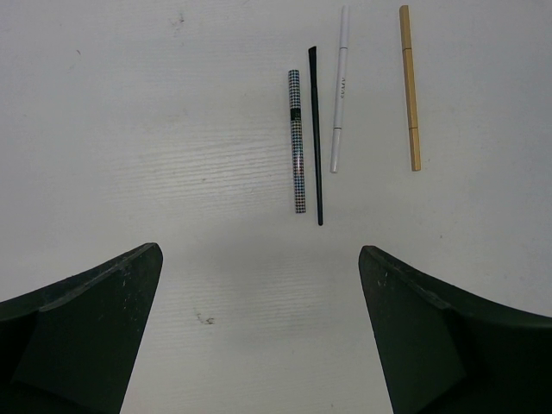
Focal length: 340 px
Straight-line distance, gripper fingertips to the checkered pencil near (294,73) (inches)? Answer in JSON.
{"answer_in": 8.2}
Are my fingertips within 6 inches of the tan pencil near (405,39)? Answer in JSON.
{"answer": false}
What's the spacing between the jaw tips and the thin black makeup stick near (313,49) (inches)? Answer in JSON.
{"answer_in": 9.1}
